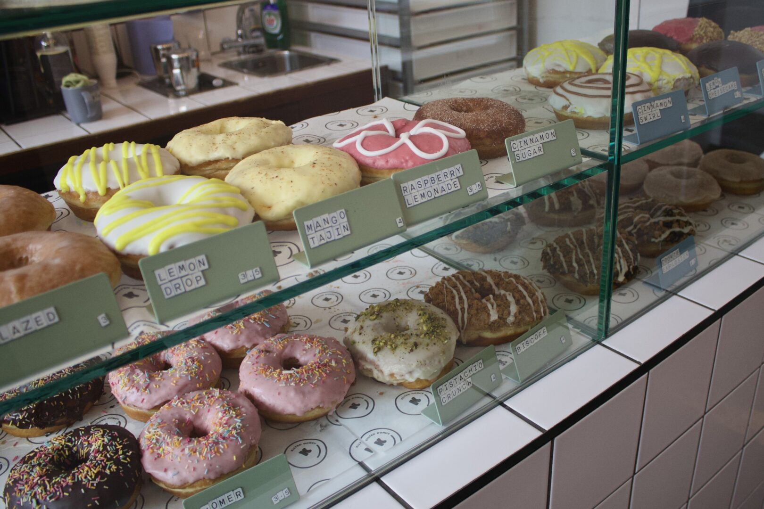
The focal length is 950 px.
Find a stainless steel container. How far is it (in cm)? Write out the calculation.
Position in the image: (183, 69)
Endpoints: (183, 48), (184, 94)
Span in pixels = √((184 - 183)² + (94 - 48)²) = 46 px
Real span ≈ 8.2 cm
Distance from the camera = focal length × real span / span in pixels = 950 × 8.2 / 46 = 169.3 cm
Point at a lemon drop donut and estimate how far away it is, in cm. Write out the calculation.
Position in the image: (168, 216)
Endpoints: (98, 233), (243, 198)
Span in pixels = √((243 - 98)² + (233 - 198)²) = 149 px
Real span ≈ 10.0 cm
Distance from the camera = focal length × real span / span in pixels = 950 × 10.0 / 149 = 63.8 cm
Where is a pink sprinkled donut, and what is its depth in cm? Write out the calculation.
Position in the image: (200, 441)
Endpoints: (144, 468), (257, 410)
Span in pixels = √((257 - 144)² + (468 - 410)²) = 127 px
Real span ≈ 9.3 cm
Distance from the camera = focal length × real span / span in pixels = 950 × 9.3 / 127 = 69.6 cm
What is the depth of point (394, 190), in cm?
67.3
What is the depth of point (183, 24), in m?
1.937
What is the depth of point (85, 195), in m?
0.688
